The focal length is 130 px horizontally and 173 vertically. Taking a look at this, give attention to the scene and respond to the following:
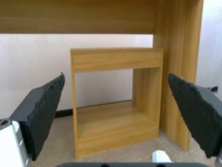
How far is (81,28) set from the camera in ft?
2.620

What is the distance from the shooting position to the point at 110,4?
2.694 feet

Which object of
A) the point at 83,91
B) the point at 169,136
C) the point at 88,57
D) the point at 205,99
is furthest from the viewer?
the point at 83,91

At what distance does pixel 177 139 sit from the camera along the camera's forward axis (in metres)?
0.822

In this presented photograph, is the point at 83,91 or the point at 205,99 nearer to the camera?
the point at 205,99

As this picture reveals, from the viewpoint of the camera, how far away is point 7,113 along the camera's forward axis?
98.1cm

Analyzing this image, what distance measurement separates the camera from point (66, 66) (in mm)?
1057

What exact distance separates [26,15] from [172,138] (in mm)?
1061

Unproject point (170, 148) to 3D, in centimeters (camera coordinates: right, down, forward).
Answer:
(36.6, 29.8, 80.1)

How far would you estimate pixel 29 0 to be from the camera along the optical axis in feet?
2.238

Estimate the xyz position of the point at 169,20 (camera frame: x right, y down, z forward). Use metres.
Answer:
(0.366, -0.301, 0.809)

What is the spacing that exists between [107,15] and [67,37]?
1.288ft

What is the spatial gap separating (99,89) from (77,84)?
212 mm

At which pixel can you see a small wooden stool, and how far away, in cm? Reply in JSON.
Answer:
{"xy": [117, 60], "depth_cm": 69.6}

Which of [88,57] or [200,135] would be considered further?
[88,57]

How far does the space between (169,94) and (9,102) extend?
1.195 m

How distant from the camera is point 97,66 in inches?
26.41

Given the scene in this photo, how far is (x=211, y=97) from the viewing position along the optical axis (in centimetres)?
8.8
